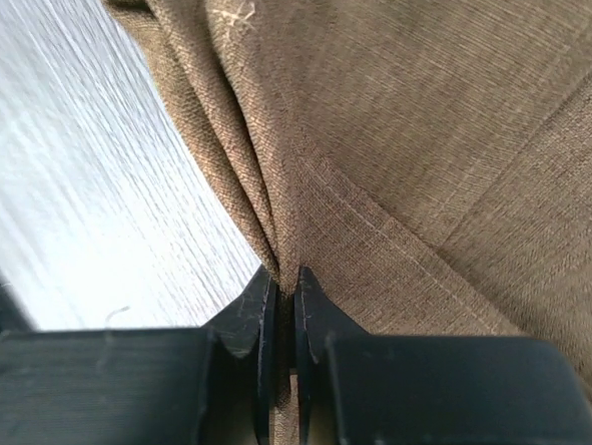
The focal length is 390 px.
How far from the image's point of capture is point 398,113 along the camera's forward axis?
0.143 m

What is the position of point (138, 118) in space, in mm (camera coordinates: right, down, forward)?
(-68, -45, 170)

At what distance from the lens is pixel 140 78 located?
0.538 ft

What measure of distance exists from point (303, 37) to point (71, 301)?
0.598 ft

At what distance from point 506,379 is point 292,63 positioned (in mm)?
134

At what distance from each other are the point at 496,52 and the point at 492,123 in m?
0.023

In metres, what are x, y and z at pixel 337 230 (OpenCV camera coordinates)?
(0.016, 0.003, 0.152)

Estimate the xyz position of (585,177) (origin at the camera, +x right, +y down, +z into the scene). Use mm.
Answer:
(99, -15, 133)

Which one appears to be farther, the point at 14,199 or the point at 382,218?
the point at 14,199

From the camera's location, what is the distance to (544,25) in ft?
0.406

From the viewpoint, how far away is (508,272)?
0.149 metres

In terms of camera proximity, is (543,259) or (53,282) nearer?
(543,259)

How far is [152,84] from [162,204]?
0.052 metres

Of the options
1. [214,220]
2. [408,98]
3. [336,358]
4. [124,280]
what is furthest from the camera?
[124,280]

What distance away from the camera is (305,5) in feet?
0.452

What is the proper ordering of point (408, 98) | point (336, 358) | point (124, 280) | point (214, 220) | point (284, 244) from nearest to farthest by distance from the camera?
point (336, 358), point (284, 244), point (408, 98), point (214, 220), point (124, 280)

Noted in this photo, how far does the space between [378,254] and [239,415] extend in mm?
104

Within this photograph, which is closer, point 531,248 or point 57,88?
point 531,248

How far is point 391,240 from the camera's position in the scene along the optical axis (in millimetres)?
152

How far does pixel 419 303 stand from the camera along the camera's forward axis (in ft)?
0.506

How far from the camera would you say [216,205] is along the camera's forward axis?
0.173 meters

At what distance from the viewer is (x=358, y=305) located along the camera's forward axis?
158 millimetres

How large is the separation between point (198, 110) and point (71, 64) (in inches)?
3.91
